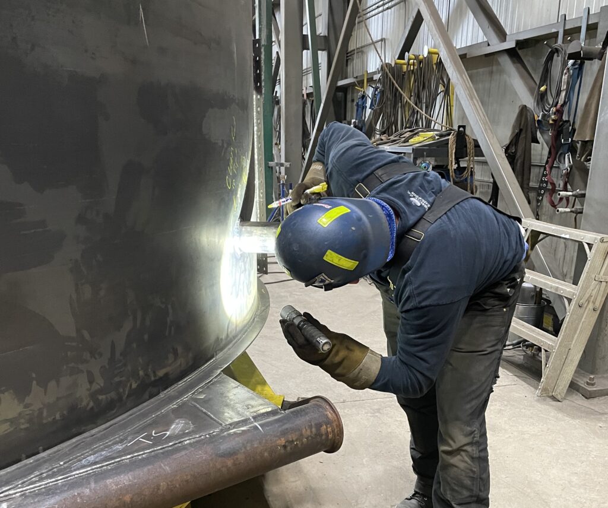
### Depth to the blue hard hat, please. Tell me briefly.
Roughly 158 cm from the viewpoint.

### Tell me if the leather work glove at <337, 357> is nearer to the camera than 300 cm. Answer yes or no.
Yes

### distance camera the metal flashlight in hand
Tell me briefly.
About 179 cm from the camera.

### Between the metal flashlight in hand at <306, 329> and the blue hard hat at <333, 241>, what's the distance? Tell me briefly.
That's roughly 30 cm.

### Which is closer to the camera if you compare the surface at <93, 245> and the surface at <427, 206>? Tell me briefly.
Going with the surface at <93, 245>.

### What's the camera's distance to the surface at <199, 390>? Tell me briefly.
Estimated at 164 cm.

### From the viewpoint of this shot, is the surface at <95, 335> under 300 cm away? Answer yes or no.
Yes

